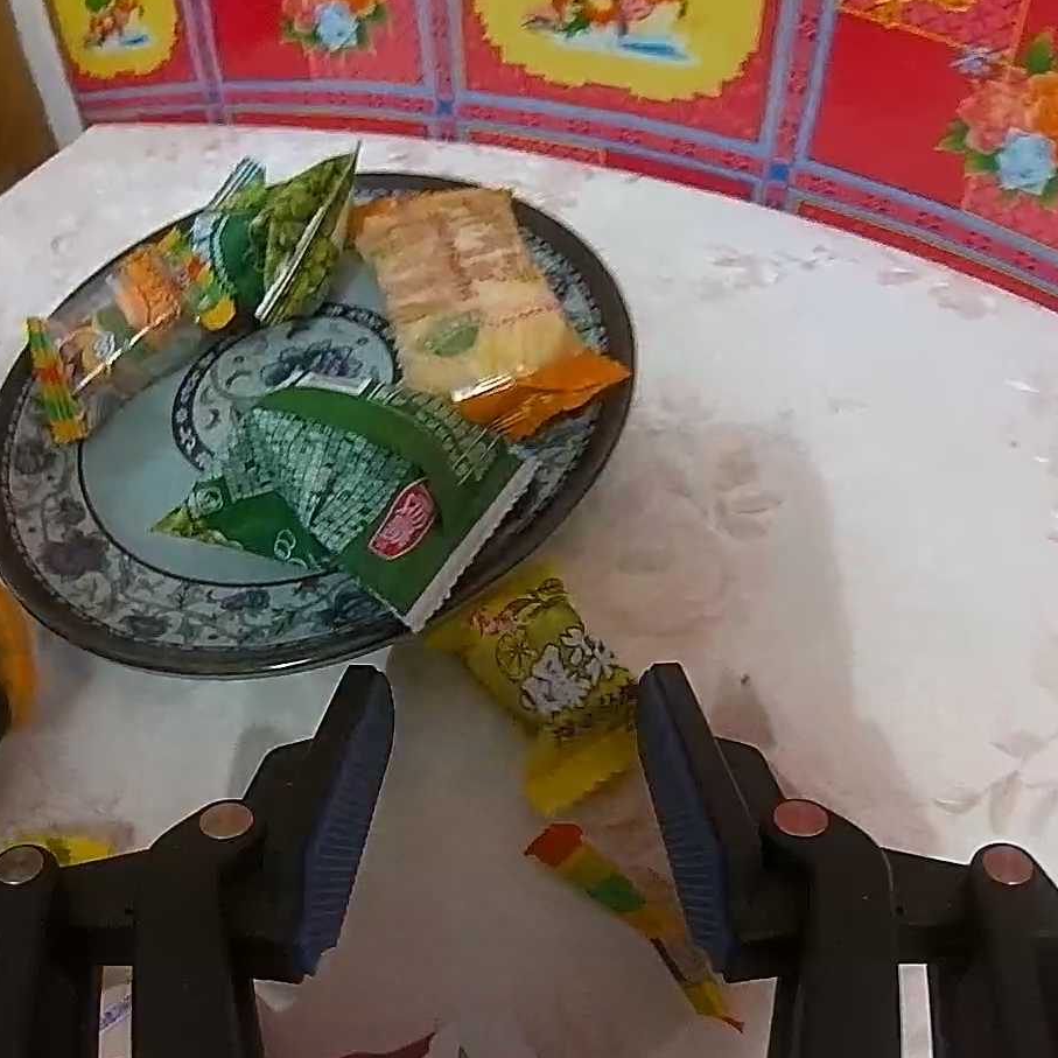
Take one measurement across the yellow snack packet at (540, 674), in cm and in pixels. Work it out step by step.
True size ≈ 4.0 cm
Endpoints: (487, 591), (607, 779)
Apparent size = √((607 - 487)² + (779 - 591)²) = 223 px
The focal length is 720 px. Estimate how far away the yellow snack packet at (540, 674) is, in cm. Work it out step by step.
Depth = focal length · true size / apparent size = 720 · 4.0 / 223 = 12.9 cm
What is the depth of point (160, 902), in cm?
6.2
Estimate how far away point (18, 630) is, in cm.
11.4
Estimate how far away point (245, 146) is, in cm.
28.6
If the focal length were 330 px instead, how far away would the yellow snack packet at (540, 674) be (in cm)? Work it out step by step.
Depth = focal length · true size / apparent size = 330 · 4.0 / 223 = 5.9 cm
